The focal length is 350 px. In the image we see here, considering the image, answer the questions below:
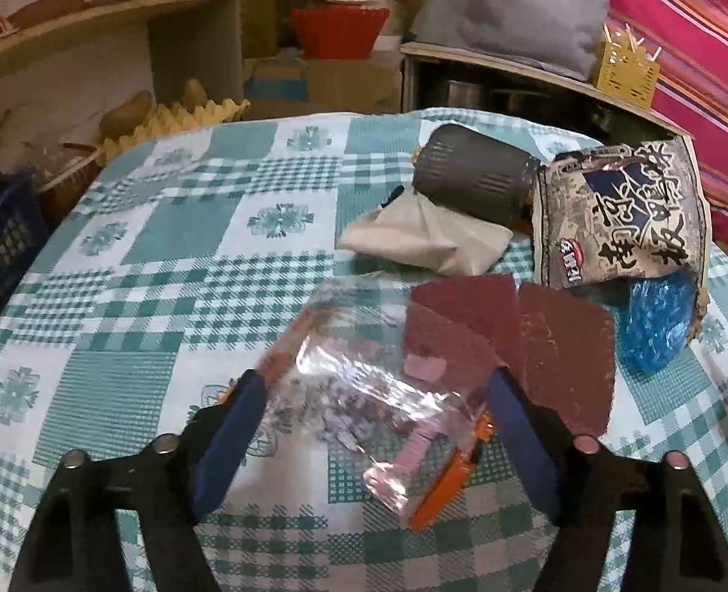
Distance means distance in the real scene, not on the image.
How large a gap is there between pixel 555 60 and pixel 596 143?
407 millimetres

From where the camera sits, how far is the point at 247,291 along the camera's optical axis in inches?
7.70

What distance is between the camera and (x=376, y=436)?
0.13m

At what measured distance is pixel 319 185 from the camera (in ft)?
0.93

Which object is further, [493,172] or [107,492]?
[493,172]

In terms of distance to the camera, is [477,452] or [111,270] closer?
[477,452]

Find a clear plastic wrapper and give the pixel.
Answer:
(368,394)

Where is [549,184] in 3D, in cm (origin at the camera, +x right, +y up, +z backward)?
(12.2, 7.3, -20.1)

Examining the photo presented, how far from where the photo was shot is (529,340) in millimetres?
158

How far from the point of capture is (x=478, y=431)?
11.3 centimetres

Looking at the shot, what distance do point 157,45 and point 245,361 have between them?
2.848 ft

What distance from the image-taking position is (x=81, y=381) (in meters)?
0.14

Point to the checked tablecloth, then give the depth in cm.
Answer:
(158, 262), 21.2 cm

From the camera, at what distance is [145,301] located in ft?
0.61

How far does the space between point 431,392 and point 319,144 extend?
30.2 cm

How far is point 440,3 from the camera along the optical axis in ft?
2.21

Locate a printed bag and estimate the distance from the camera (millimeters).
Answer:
(625, 218), 152 millimeters

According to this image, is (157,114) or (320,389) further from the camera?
(157,114)

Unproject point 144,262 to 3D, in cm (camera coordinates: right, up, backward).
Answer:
(-15.4, 2.2, -21.2)

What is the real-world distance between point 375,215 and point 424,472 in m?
0.15
